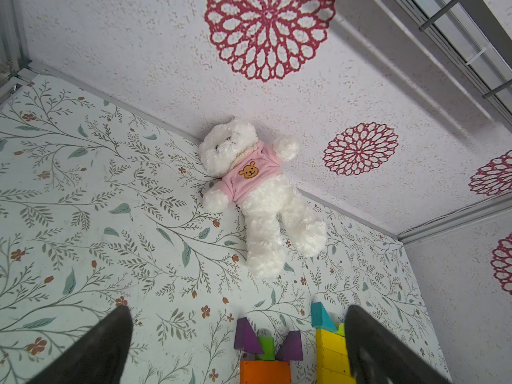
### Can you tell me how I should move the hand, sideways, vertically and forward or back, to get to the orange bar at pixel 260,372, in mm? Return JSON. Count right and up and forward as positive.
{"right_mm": 29, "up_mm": -298, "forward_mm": 123}

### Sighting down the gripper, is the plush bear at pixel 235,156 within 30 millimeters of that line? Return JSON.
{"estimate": false}

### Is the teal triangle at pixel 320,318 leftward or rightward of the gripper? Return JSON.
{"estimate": "right"}

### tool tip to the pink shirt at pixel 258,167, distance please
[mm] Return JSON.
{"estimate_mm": 358}

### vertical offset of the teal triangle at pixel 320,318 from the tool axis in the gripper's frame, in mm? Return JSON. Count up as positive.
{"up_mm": -313}

